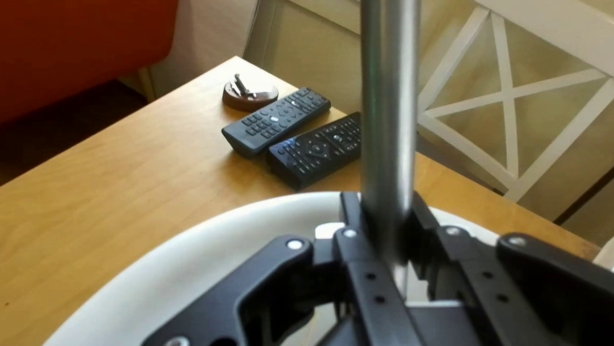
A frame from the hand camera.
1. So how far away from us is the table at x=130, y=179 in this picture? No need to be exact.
14 in
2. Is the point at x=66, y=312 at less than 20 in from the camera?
Yes
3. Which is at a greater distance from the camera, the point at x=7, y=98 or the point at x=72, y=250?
The point at x=7, y=98
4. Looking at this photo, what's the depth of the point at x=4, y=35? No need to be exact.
33 in
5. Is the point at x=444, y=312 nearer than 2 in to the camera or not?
No
